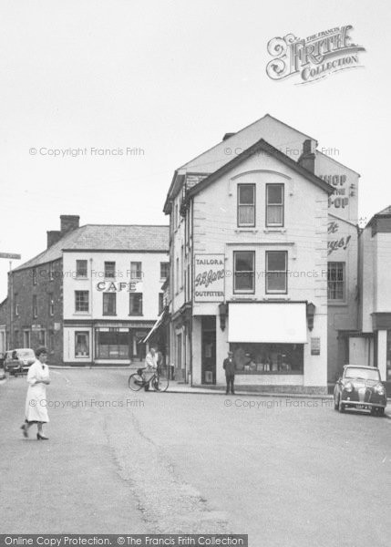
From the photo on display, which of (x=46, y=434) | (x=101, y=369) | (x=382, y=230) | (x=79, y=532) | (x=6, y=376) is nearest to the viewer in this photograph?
(x=79, y=532)

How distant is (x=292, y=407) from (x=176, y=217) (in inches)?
853

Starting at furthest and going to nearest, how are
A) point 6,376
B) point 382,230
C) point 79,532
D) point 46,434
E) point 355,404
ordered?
point 6,376 → point 382,230 → point 355,404 → point 46,434 → point 79,532

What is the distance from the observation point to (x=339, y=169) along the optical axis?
44.1m

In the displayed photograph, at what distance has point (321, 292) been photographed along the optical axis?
36469mm

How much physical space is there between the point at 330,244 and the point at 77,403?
1924cm

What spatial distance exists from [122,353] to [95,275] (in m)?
6.63

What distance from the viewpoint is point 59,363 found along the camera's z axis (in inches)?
2685

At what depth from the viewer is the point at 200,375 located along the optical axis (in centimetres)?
3738

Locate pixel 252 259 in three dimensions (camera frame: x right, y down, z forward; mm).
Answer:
(2434, -609, 36594)

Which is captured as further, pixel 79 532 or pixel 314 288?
pixel 314 288

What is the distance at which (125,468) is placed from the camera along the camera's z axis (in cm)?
1191

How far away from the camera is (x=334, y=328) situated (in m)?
41.6

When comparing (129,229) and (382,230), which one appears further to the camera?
(129,229)

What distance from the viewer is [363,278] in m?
37.8

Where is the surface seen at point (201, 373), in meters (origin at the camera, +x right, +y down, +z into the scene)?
(0.28, 4.39, 37.38)

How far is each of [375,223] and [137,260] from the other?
3545 cm

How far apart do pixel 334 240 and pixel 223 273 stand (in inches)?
291

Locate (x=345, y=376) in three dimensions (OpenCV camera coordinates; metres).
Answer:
(4.58, 3.15, 25.88)

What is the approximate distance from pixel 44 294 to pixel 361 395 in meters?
50.6

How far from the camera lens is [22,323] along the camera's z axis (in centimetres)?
7688

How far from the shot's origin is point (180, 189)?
145ft

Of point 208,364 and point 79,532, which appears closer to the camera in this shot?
point 79,532
